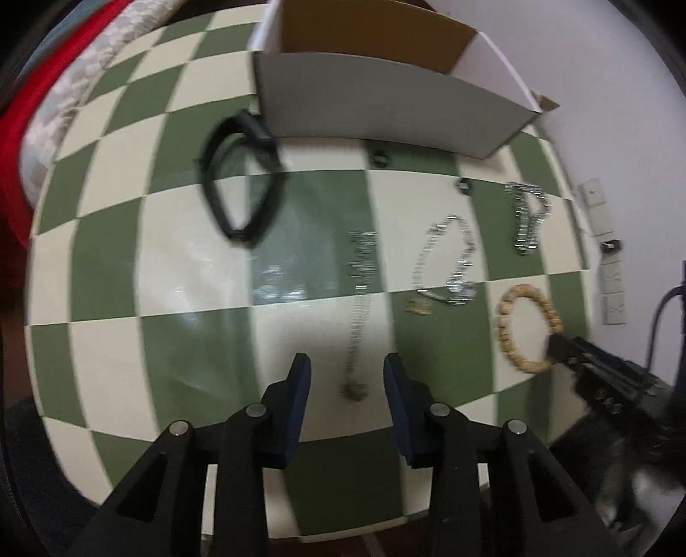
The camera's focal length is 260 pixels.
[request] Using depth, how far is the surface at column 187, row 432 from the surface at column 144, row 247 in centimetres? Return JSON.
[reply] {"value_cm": 12.1}
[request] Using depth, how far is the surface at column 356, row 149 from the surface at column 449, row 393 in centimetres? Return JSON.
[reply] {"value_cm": 16.9}
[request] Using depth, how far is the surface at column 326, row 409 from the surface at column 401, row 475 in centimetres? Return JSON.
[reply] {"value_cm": 7.0}
